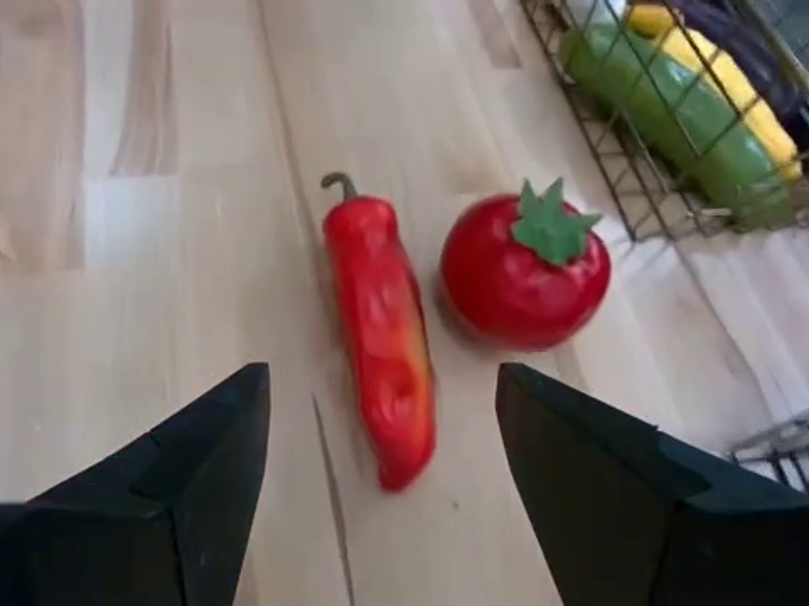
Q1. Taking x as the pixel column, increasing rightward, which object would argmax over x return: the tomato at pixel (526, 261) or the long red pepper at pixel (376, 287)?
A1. the tomato

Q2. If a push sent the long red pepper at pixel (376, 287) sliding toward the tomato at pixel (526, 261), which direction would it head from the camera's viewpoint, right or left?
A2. right

